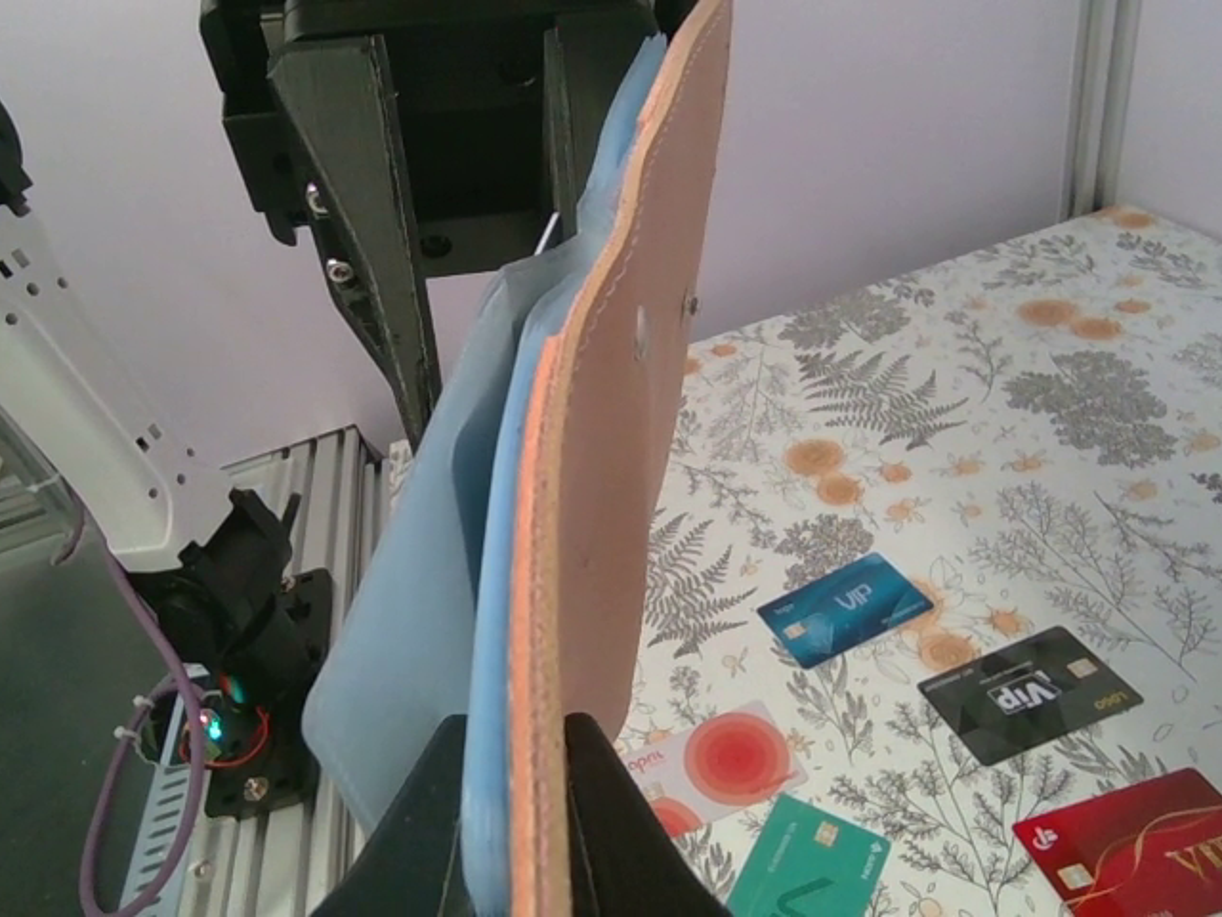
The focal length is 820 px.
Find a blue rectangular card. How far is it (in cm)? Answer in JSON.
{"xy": [862, 600], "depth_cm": 48.3}
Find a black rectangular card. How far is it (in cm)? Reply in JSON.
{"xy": [1041, 688], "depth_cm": 41.0}
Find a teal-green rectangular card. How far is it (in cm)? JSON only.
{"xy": [816, 860], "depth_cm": 37.9}
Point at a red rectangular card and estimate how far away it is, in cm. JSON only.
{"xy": [1148, 851], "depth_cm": 34.2}
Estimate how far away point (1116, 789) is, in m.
0.365
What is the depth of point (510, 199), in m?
0.190
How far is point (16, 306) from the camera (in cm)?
37.7
